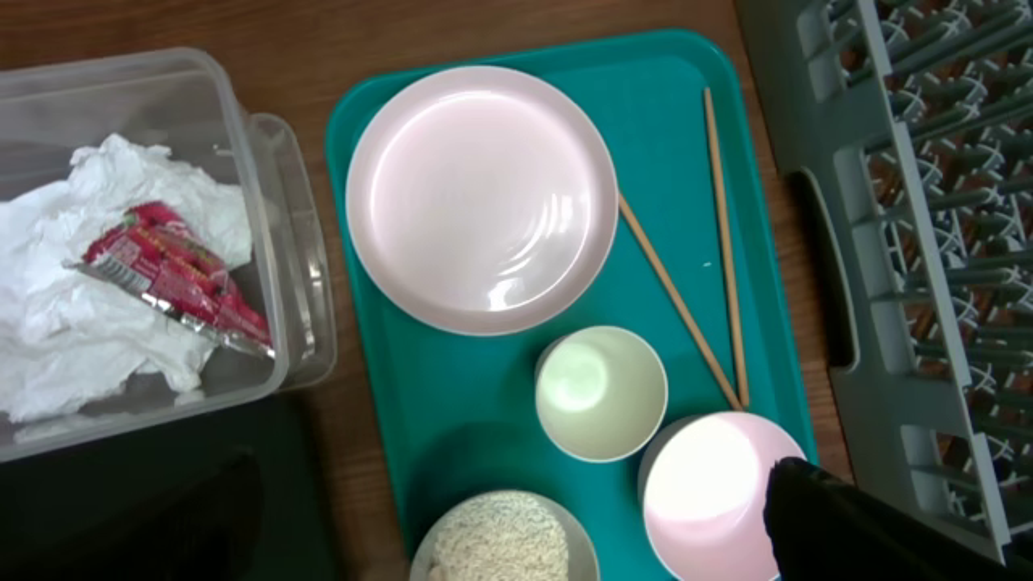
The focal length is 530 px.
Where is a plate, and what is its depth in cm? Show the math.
Pixel: (481, 199)
Edge pixels: (346, 200), (617, 200)
Span in the image = 617 - 346 = 271 px
Actual span ~ 18.5 cm
Distance from the camera = focal length * actual span / span in the image = 530 * 18.5 / 271 = 36.2 cm
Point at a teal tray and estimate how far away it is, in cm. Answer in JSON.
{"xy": [468, 446], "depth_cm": 37.2}
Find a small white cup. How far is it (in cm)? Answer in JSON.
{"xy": [601, 378], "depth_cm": 37.5}
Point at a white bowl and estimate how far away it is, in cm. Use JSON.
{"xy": [715, 452], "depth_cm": 38.2}
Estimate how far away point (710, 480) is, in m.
0.385
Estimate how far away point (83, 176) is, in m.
0.331
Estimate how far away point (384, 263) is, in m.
0.363
